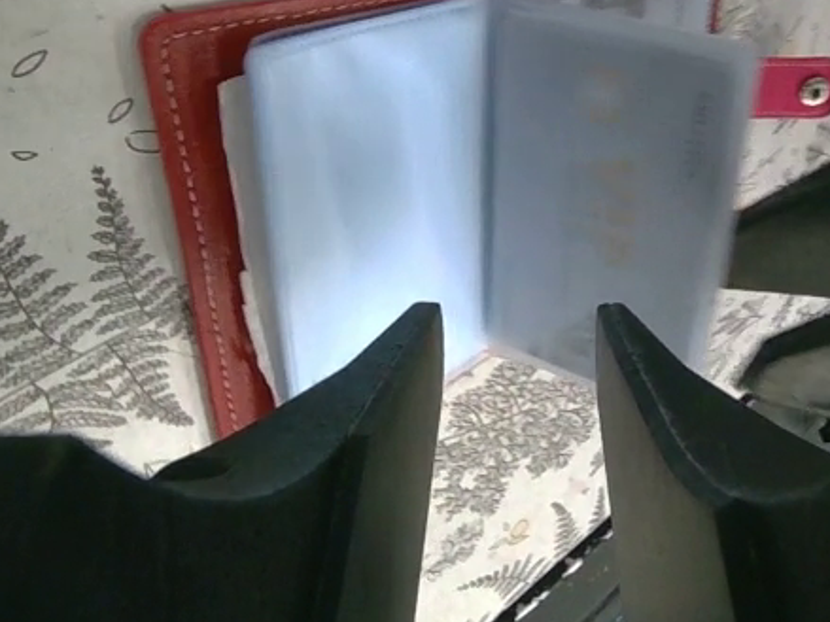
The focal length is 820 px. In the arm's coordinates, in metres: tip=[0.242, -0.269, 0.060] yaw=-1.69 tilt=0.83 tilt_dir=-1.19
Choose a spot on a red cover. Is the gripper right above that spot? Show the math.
Red cover: pixel (191, 38)
Going straight down, the gripper lands at: (398, 231)
Gap right in the picture ≈ -0.032 m
Gap up in the picture ≈ 0.048 m
Picture right, in the arm's axes = (cos(yaw), sin(yaw)) = (cos(-1.69), sin(-1.69)) = (-0.119, -0.993)
Picture up, in the arm's axes = (-sin(yaw), cos(yaw)) = (0.993, -0.119)
Move = gap right · picture right + gap up · picture up = -0.032 · (-0.119, -0.993) + 0.048 · (0.993, -0.119) = (0.051, 0.026) m
Target = tip + move = (0.242, -0.269) + (0.051, 0.026) = (0.293, -0.243) m
Length of the move = √(0.051² + 0.026²) = 0.057 m
Lined up (within 0.02 m)? 0.057 ≥ 0.02, so no
